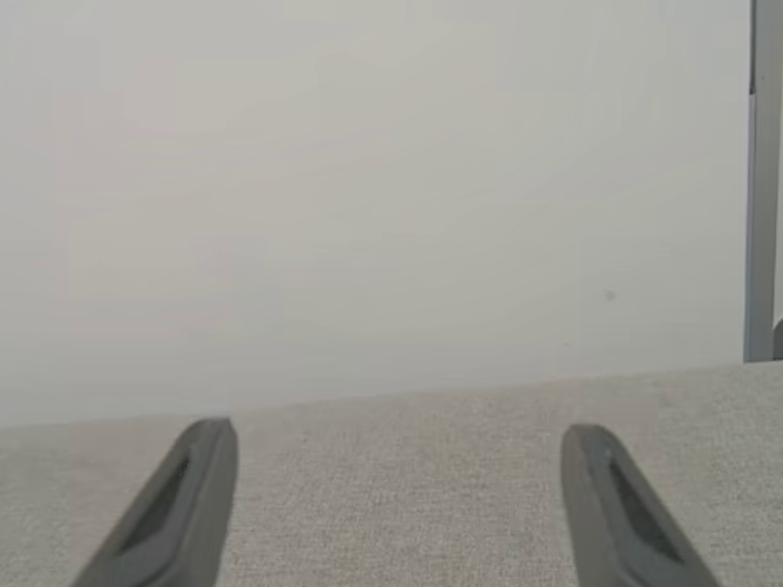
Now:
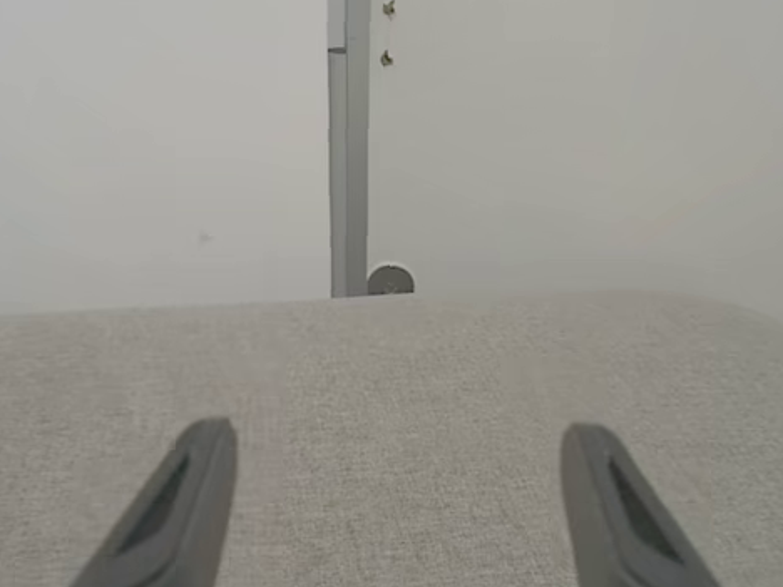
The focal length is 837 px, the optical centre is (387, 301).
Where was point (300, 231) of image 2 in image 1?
[710, 286]
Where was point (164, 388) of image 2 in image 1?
[665, 472]
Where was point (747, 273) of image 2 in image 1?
out of view
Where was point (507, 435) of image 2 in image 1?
out of view
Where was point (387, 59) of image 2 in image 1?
out of view
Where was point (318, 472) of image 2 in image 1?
out of view
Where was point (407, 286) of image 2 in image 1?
out of view
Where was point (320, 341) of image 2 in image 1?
out of view
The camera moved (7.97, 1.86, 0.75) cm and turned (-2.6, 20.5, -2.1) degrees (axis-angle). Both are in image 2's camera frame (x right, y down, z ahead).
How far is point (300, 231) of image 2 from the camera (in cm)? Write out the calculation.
Match in image 1: (710, 286)
Lens distortion: small
Without the rotation = (710, 286) rotated by (2.6, -20.5, 2.1) degrees = (397, 256)
Disparity in x = 397 - 300 = 97 px
Pixels from centre = 397 - 387 = 10 px
Depth = (focal length * move right - pixels from centre * move ahead) / disparity = (837 * 7.97 - 10 * 0.75) / 97 = (6670.89 - 7.5) / 97 = 6663.39 / 97 = 68.7 cm
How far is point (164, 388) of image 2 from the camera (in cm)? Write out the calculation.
Match in image 1: (665, 472)
Lens distortion: small
Without the rotation = (665, 472) rotated by (2.6, -20.5, 2.1) degrees = (350, 429)
Disparity in x = 350 - 164 = 186 px
Pixels from centre = 350 - 387 = -37 px
Depth = (focal length * move right - pixels from centre * move ahead) / disparity = (837 * 7.97 - (-37) * 0.75) / 186 = (6670.89 - (-27.75)) / 186 = 6698.64 / 186 = 36.0 cm
